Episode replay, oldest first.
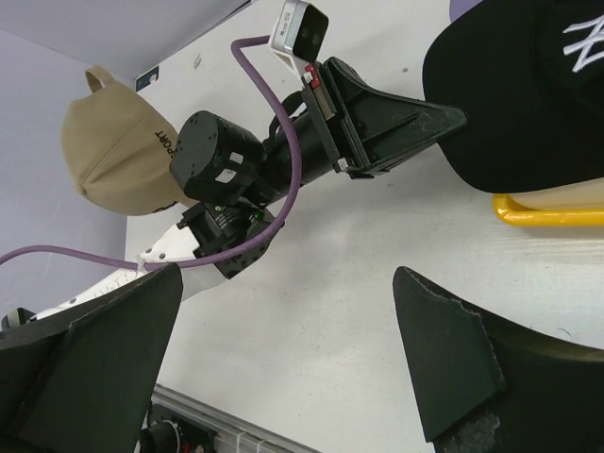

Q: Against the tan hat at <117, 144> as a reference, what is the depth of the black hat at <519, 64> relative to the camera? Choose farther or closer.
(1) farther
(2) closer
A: 2
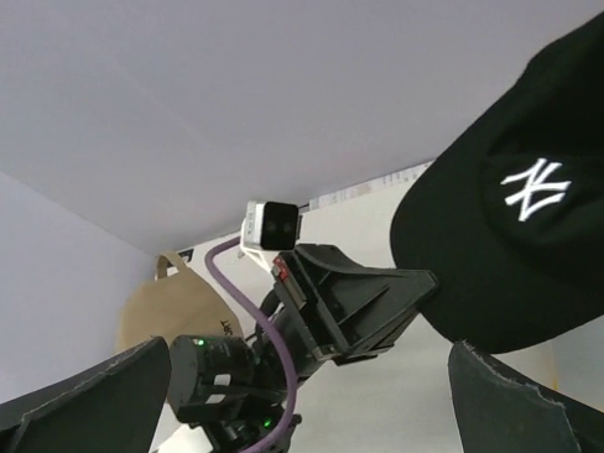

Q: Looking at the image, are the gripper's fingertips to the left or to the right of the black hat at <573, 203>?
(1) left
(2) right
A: 1
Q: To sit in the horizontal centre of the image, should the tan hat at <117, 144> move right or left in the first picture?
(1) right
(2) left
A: 1
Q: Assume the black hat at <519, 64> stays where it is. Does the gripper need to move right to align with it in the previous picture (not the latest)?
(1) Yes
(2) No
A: 1
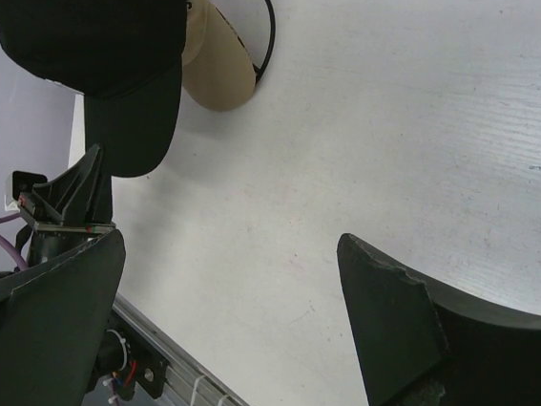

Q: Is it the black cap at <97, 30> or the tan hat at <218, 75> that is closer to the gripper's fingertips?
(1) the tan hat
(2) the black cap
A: 2
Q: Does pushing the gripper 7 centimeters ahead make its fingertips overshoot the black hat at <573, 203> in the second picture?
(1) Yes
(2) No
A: 2
